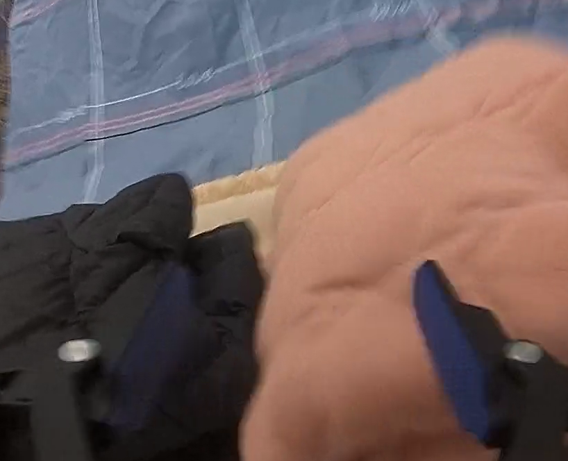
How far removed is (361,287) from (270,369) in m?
0.044

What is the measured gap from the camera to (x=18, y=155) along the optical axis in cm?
73.1

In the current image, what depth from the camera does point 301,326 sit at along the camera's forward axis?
0.515 feet

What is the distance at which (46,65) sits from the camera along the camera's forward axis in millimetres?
746

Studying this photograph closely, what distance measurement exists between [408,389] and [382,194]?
85 mm

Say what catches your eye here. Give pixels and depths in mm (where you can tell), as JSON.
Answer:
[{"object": "crumpled black puffy jacket", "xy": [78, 266]}, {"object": "bundled pink quilted garment", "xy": [508, 217], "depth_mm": 132}]

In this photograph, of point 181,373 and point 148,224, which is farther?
point 148,224

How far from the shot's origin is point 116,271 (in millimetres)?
187

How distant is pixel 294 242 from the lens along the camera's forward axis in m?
0.199

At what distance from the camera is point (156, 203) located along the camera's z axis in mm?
277

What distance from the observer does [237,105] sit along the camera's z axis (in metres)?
0.696

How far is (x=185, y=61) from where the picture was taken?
0.715 meters

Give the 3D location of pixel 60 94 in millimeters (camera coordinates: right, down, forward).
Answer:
(-450, -253, 735)

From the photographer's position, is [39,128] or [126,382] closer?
[126,382]

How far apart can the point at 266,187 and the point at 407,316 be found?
1.150 feet

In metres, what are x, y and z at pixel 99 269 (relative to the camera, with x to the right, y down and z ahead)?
(-0.087, 0.021, 0.188)

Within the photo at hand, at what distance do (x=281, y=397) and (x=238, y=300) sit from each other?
6.1 centimetres

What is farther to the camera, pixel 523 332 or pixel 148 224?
pixel 148 224
